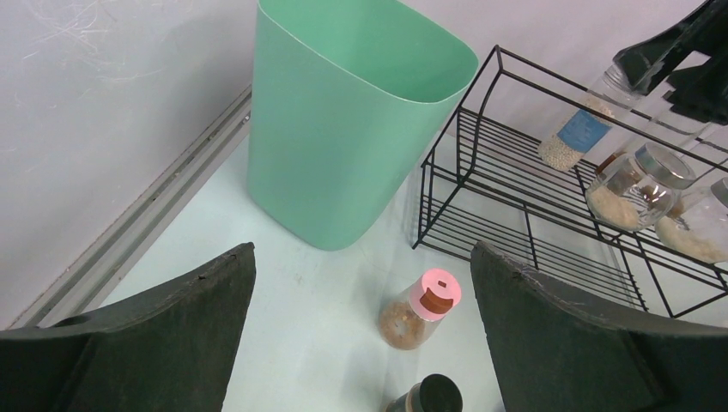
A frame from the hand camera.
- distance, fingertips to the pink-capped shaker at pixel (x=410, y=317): 28.0 cm
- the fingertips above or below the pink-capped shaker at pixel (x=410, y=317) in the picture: above
